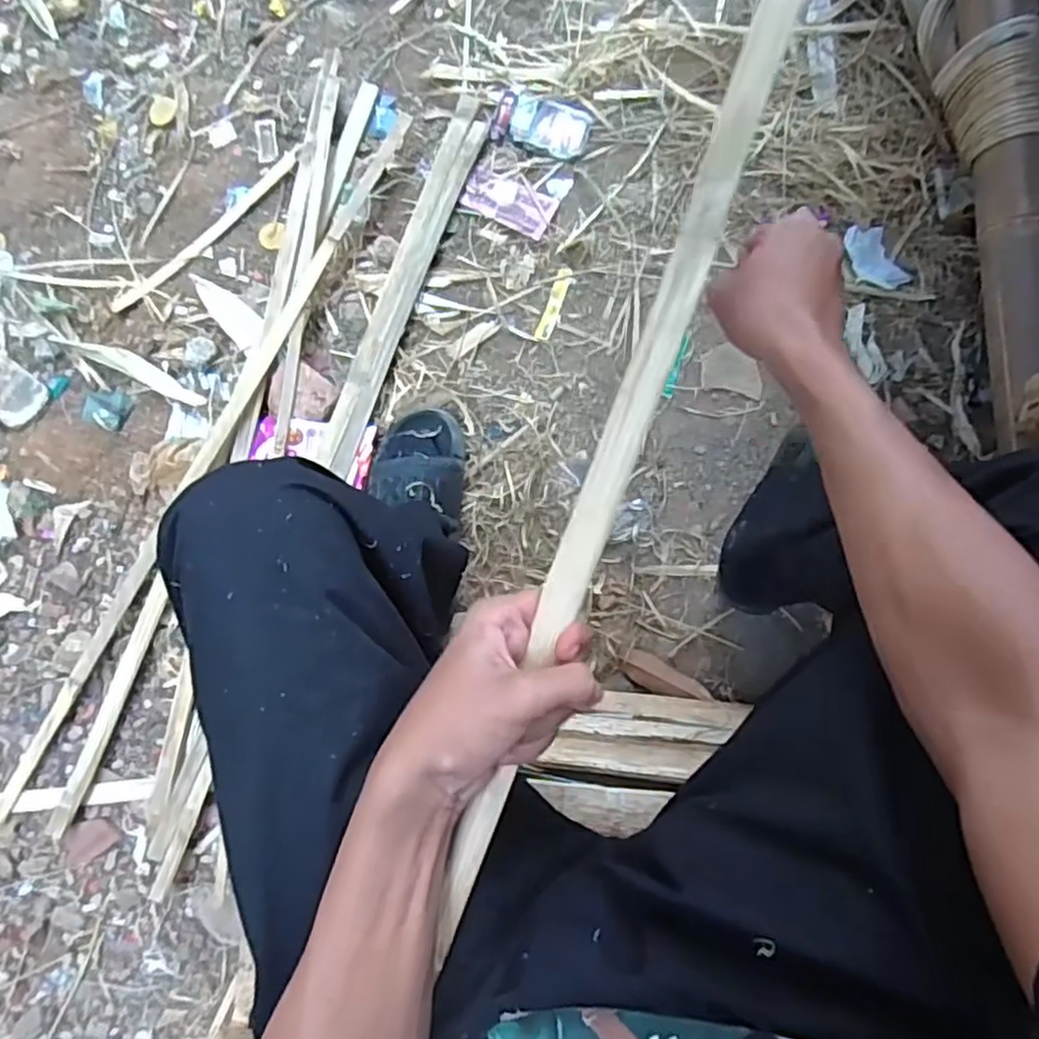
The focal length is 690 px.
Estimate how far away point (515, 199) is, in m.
0.87
